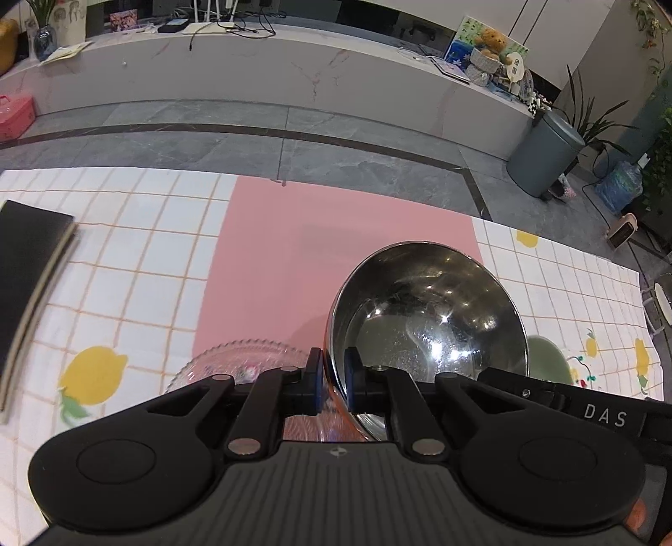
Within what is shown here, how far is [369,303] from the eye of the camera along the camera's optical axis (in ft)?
0.607

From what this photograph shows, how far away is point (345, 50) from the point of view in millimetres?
924

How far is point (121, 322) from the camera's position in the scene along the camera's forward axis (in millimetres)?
212

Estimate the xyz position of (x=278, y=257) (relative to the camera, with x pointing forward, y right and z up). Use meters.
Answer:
(0.280, -0.053, 0.020)

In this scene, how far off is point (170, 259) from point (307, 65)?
1.064 meters

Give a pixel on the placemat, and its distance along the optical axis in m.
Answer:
[318,251], 0.293 m

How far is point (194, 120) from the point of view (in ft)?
3.169

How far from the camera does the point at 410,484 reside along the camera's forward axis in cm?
4.8

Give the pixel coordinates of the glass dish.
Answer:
(235, 360)

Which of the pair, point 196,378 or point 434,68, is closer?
point 196,378

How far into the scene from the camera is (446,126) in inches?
47.62

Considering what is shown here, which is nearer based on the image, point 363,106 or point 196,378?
point 196,378

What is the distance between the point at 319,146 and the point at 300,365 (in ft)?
3.111

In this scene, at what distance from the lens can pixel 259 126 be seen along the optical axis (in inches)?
39.89

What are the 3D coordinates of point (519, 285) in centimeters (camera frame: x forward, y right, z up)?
(34.1, 22.6, -0.6)

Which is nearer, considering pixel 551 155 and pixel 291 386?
pixel 291 386

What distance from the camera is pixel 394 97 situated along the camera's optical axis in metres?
1.102

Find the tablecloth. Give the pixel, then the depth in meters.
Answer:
(134, 235), 0.253 meters

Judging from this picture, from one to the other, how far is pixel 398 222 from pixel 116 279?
0.292 meters

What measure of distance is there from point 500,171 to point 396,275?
4.681 feet
